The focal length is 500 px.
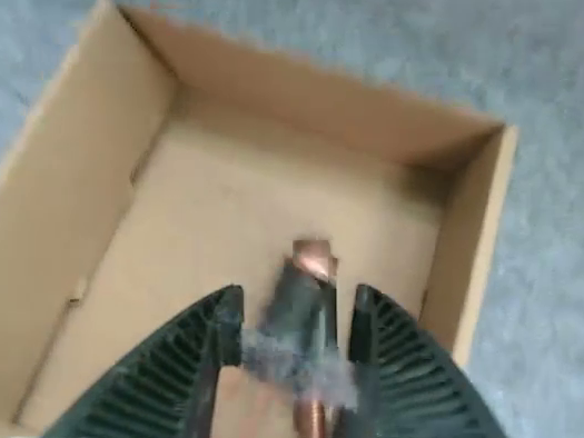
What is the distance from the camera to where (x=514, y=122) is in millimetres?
224

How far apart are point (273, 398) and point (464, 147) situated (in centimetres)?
11.9

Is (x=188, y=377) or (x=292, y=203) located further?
(x=292, y=203)

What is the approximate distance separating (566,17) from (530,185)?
9.1 centimetres

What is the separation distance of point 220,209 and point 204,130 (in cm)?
3.7

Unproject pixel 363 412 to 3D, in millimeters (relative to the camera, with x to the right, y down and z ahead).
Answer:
(12, 33, 86)

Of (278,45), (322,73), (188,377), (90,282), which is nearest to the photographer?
(188,377)

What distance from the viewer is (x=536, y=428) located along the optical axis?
0.188m

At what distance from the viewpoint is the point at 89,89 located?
17.8 centimetres

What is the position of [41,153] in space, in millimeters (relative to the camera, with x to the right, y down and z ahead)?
(-83, -22, 166)

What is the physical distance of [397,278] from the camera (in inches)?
7.99

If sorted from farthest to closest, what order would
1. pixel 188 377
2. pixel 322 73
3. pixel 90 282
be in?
1. pixel 90 282
2. pixel 322 73
3. pixel 188 377

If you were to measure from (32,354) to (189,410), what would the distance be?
12.6 cm

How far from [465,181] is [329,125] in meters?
0.059

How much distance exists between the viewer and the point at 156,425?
83mm

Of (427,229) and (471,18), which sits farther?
(471,18)

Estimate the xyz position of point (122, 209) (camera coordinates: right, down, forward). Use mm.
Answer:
(-71, -4, 209)

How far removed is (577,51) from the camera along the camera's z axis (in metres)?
0.235

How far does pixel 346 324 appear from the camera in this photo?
0.197 meters

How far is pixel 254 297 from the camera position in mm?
200

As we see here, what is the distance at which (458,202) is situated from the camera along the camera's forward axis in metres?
0.191

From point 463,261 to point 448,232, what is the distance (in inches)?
1.19

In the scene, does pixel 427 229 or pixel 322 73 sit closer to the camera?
pixel 322 73
